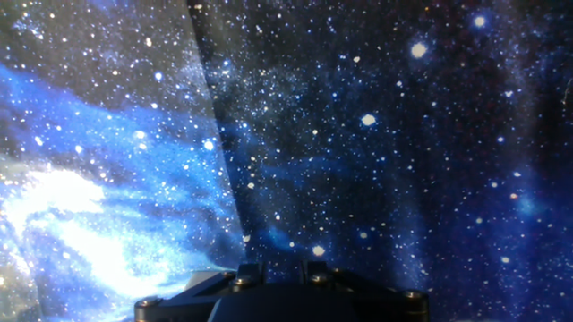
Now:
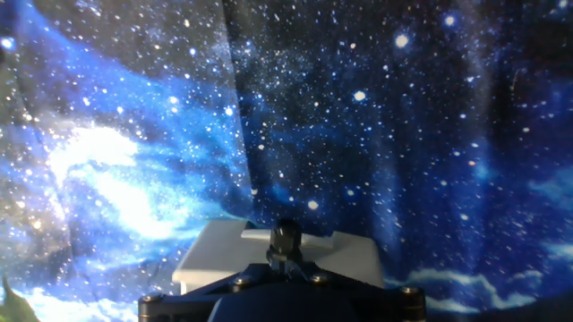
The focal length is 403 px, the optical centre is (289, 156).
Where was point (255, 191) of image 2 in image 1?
[247, 238]
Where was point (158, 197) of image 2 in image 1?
[134, 247]
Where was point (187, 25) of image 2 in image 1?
[149, 44]
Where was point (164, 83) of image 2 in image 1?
[127, 115]
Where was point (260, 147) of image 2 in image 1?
[250, 185]
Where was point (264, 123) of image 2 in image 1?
[253, 158]
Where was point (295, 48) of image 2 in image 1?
[285, 66]
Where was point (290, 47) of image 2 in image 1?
[278, 65]
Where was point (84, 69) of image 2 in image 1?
[32, 103]
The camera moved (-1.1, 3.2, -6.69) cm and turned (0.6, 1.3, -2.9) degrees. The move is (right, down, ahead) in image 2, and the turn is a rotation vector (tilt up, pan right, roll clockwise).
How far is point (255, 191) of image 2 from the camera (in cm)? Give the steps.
Match in image 1: (247, 238)
Lens distortion: small
Without the rotation = (247, 238) rotated by (-0.6, -1.3, 2.9) degrees = (233, 240)
Parallax in y = 240 - 191 = 49 px
Pixels from centre = 240 - 156 = 84 px
Depth = (focal length · move down - pixels from centre · move ahead) / parallax = (403 · 3.2 - 84 · (-6.69)) / 49 = (1289.6 - (-561.96)) / 49 = 1851.56 / 49 = 37.8 cm
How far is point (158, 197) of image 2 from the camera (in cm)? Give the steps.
Match in image 1: (134, 247)
Lens distortion: small
Without the rotation = (134, 247) rotated by (-0.6, -1.3, 2.9) degrees = (118, 244)
Parallax in y = 244 - 197 = 47 px
Pixels from centre = 244 - 156 = 88 px
Depth = (focal length · move down - pixels from centre · move ahead) / parallax = (403 · 3.2 - 88 · (-6.69)) / 47 = (1289.6 - (-588.72)) / 47 = 1878.32 / 47 = 40.0 cm
